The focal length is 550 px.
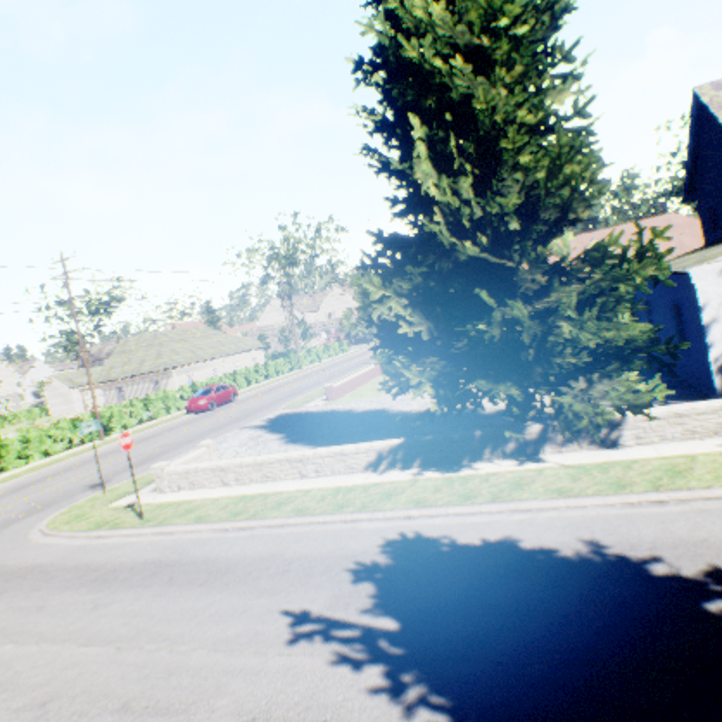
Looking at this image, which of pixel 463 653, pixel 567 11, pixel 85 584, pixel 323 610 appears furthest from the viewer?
pixel 567 11

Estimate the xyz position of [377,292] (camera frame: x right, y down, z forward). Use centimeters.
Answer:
(31, -153, 1245)

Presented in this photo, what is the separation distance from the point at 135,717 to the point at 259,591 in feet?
9.32

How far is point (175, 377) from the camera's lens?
56597 millimetres

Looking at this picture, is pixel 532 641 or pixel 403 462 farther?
pixel 403 462

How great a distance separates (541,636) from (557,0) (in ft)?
40.8

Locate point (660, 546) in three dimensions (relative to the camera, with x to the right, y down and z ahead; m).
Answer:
(4.09, 2.57, 8.14)

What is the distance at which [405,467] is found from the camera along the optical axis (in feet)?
45.9

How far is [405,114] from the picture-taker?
1313cm

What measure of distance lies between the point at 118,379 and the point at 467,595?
2295 inches

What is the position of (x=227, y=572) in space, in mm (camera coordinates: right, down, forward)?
(-2453, 3813, 9841)

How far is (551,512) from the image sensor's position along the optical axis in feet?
32.9

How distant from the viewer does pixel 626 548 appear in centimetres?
826

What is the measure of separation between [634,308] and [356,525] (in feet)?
26.4

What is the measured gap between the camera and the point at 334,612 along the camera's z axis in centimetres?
782

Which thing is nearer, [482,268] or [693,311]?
[482,268]

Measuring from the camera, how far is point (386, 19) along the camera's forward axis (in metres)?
14.3

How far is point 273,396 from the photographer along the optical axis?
39549 mm

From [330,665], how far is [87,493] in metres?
15.4

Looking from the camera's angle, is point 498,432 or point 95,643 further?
point 498,432

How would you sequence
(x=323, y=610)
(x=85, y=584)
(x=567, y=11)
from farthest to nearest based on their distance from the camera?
(x=567, y=11) → (x=85, y=584) → (x=323, y=610)

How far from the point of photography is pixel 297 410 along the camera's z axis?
2910 centimetres

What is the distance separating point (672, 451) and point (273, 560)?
812 centimetres
